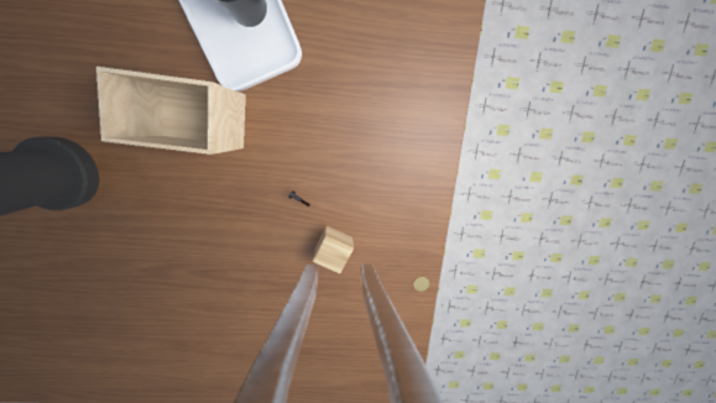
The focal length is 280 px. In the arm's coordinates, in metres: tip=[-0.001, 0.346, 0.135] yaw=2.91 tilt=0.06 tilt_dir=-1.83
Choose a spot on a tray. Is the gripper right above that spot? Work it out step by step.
Tray: pixel (235, 42)
Going straight down, the gripper lands at: (339, 189)
Offset right in the picture ≈ -0.122 m
Offset up in the picture ≈ 0.173 m
Picture right, in the arm's axes = (cos(yaw), sin(yaw)) = (cos(2.91), sin(2.91)) = (-0.973, 0.230)
Picture up, in the arm's axes = (-sin(yaw), cos(yaw)) = (-0.230, -0.973)
Move = offset right * picture right + offset up * picture up = -0.122 * (-0.973, 0.230) + 0.173 * (-0.230, -0.973) = (0.079, -0.196) m
Target = tip + move = (-0.001, 0.346) + (0.079, -0.196) = (0.078, 0.150) m
Length of the move = sqrt(0.079^2 + (-0.196)^2) = 0.211 m
Lined up (within 0.02 m)? 0.211 >= 0.02, so no
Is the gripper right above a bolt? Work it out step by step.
Bolt: pixel (298, 198)
Going straight down, the gripper lands at: (339, 189)
Offset right in the picture ≈ -0.053 m
Offset up in the picture ≈ -0.011 m
Picture right, in the arm's axes = (cos(yaw), sin(yaw)) = (cos(2.91), sin(2.91)) = (-0.973, 0.230)
Picture up, in the arm's axes = (-sin(yaw), cos(yaw)) = (-0.230, -0.973)
Move = offset right * picture right + offset up * picture up = -0.053 * (-0.973, 0.230) + (-0.011) * (-0.230, -0.973) = (0.054, -0.001) m
Target = tip + move = (-0.001, 0.346) + (0.054, -0.001) = (0.053, 0.345) m
Length of the move = sqrt(0.054^2 + (-0.001)^2) = 0.054 m
Lined up (within 0.02 m)? 0.054 >= 0.02, so no
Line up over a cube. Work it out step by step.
Cube: pixel (333, 250)
Going straight down, the gripper lands at: (339, 189)
Offset right in the picture ≈ -0.007 m
Offset up in the picture ≈ -0.070 m
Picture right, in the arm's axes = (cos(yaw), sin(yaw)) = (cos(2.91), sin(2.91)) = (-0.973, 0.230)
Picture up, in the arm's axes = (-sin(yaw), cos(yaw)) = (-0.230, -0.973)
Move = offset right * picture right + offset up * picture up = -0.007 * (-0.973, 0.230) + (-0.070) * (-0.230, -0.973) = (0.023, 0.067) m
Target = tip + move = (-0.001, 0.346) + (0.023, 0.067) = (0.022, 0.413) m
Length of the move = sqrt(0.023^2 + 0.067^2) = 0.071 m
Lined up already (within 0.02 m)? 0.071 >= 0.02, so no
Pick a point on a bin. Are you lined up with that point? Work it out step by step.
Bin: pixel (170, 111)
Going straight down, the gripper lands at: (339, 189)
Offset right in the picture ≈ -0.205 m
Offset up in the picture ≈ 0.094 m
Picture right, in the arm's axes = (cos(yaw), sin(yaw)) = (cos(2.91), sin(2.91)) = (-0.973, 0.230)
Picture up, in the arm's axes = (-sin(yaw), cos(yaw)) = (-0.230, -0.973)
Move = offset right * picture right + offset up * picture up = -0.205 * (-0.973, 0.230) + 0.094 * (-0.230, -0.973) = (0.178, -0.139) m
Target = tip + move = (-0.001, 0.346) + (0.178, -0.139) = (0.177, 0.207) m
Length of the move = sqrt(0.178^2 + (-0.139)^2) = 0.226 m
Lined up (within 0.02 m)? 0.226 >= 0.02, so no
